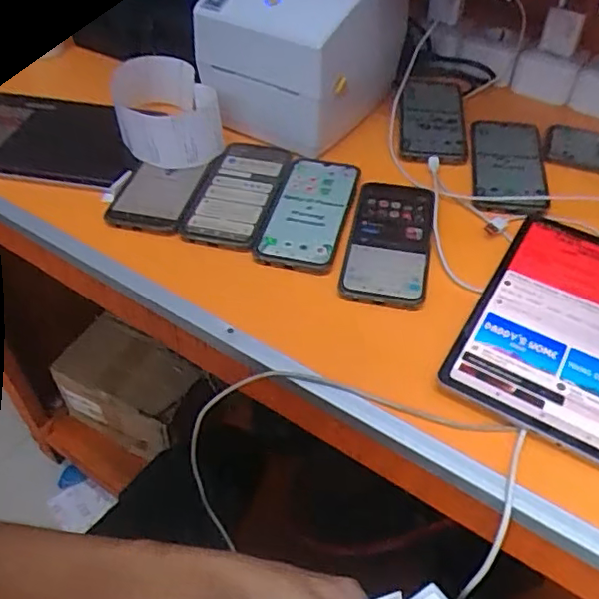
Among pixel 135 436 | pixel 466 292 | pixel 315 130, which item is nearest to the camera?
pixel 466 292

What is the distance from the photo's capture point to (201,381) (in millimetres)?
1084

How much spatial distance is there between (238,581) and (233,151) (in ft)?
1.47

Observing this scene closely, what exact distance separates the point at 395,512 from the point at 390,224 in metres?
0.45

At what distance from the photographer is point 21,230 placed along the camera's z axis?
602mm

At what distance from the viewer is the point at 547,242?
596 millimetres

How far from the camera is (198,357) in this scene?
54.9 cm

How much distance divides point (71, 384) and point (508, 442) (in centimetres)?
87.4

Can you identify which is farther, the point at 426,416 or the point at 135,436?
the point at 135,436

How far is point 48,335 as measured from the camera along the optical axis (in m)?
0.85

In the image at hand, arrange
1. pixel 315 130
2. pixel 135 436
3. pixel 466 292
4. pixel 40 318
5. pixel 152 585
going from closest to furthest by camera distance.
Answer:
pixel 152 585 < pixel 466 292 < pixel 315 130 < pixel 40 318 < pixel 135 436

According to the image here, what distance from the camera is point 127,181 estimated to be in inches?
25.15

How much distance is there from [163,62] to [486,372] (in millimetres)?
522

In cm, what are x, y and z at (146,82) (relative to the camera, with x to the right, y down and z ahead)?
(-19.0, -26.9, 73.7)

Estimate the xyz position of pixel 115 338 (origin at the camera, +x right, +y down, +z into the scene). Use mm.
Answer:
(-349, 75, 1129)

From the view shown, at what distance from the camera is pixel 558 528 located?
40.8 cm

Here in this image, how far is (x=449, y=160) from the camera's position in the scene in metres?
0.69

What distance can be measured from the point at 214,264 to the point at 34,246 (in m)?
0.19

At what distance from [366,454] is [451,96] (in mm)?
499

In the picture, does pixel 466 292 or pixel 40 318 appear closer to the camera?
pixel 466 292

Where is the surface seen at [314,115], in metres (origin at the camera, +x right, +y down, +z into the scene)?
(0.017, -0.205, 0.663)

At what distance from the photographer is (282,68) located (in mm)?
623
